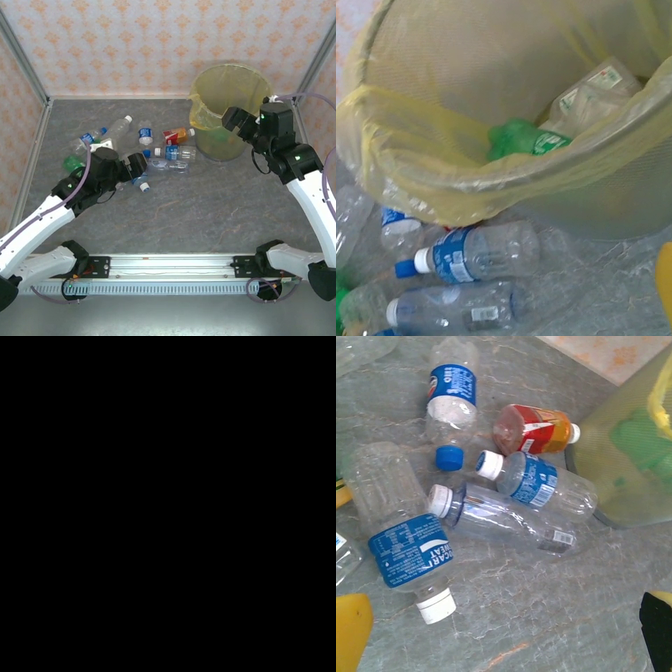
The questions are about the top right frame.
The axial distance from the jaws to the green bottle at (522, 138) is 0.244m.
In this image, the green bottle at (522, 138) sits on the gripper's right.
